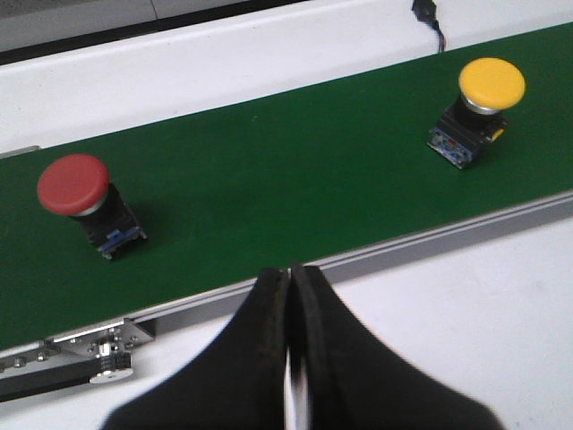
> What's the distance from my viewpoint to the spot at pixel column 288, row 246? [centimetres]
29.9 cm.
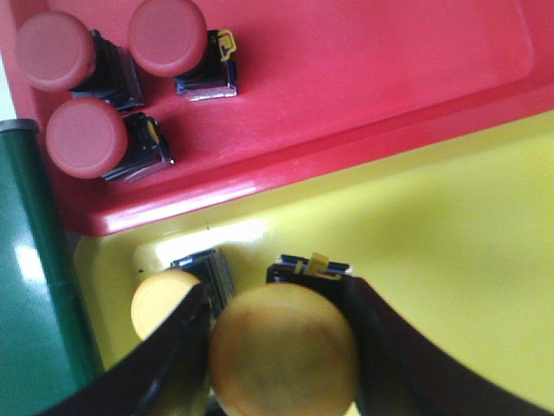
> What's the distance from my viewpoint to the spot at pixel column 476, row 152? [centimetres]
26.3 cm.
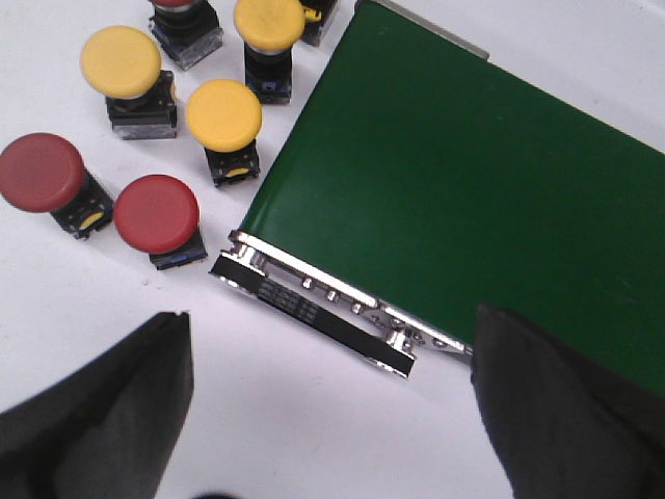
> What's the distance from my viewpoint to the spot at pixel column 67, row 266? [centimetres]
30.3 cm.
